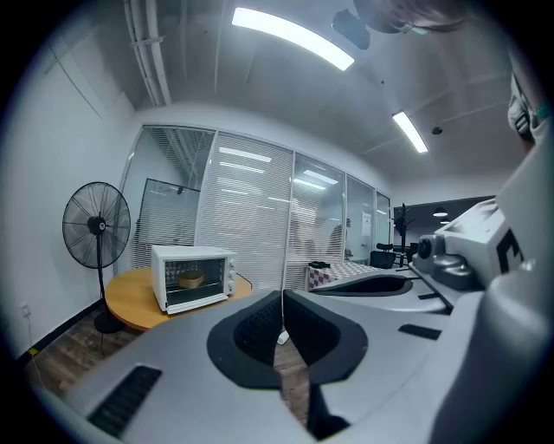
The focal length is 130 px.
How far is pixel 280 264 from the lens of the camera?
5.306 ft

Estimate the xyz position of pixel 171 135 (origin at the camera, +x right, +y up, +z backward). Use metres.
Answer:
(-1.341, 1.065, -1.165)

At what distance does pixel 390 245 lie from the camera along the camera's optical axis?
2.10m

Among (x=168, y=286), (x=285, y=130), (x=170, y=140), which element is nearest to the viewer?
(x=168, y=286)

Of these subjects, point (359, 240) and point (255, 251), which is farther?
point (359, 240)

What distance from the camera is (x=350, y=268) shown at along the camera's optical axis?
1.57m

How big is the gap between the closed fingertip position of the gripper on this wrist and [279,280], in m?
1.65

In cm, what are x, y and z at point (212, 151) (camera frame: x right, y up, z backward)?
(-80.1, 83.5, -134.4)

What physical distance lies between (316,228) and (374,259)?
148.3 centimetres

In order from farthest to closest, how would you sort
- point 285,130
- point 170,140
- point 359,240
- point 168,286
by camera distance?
point 359,240 > point 285,130 > point 170,140 > point 168,286

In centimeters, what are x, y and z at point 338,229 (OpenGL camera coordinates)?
(94.8, -13.1, -201.7)

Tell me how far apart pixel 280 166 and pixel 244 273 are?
1448 millimetres

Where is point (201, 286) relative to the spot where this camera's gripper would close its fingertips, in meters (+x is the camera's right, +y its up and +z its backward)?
(-0.425, -0.293, -0.479)

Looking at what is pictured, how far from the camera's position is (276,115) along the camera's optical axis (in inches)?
66.63

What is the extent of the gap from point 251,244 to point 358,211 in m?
2.05

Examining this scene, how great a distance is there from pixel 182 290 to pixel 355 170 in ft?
9.88

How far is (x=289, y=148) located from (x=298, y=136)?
0.33 meters

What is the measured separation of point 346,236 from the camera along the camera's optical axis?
82.32 inches

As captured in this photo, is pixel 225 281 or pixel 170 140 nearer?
pixel 225 281

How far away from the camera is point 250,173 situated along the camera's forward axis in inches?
59.91

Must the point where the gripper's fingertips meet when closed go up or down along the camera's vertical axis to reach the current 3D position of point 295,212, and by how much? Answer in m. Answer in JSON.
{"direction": "up", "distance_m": 0.178}

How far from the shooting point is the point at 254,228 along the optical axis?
59.79 inches

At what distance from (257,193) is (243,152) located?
1.864 ft

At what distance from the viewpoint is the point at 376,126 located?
6.222 feet

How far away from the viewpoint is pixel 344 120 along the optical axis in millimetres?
2005

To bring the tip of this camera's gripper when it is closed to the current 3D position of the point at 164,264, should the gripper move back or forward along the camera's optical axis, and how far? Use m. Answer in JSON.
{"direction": "forward", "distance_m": 0.298}

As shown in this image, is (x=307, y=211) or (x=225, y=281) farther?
(x=307, y=211)
